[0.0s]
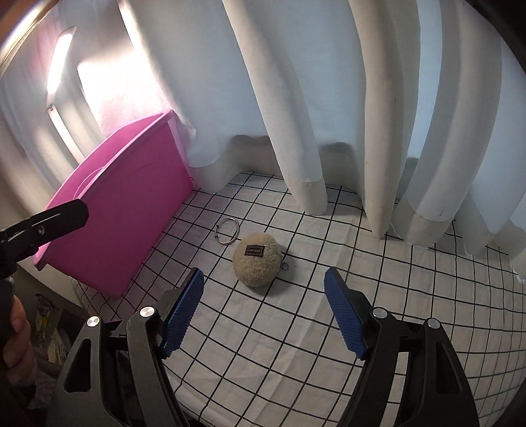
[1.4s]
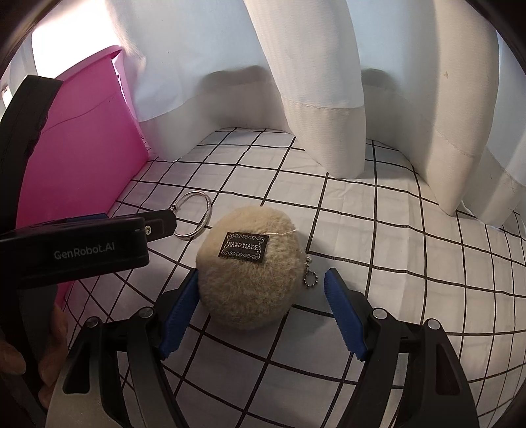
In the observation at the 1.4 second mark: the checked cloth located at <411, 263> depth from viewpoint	11.0 centimetres
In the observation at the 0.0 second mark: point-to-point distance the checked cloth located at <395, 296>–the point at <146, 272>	38.4 centimetres
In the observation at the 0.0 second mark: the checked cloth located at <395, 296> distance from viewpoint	20.0 centimetres
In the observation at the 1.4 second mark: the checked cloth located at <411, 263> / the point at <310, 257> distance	7.3 centimetres
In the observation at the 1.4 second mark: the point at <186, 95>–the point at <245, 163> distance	12.4 centimetres
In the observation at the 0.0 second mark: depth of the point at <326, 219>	30.0 centimetres
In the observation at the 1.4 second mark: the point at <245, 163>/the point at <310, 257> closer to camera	The point at <310, 257>
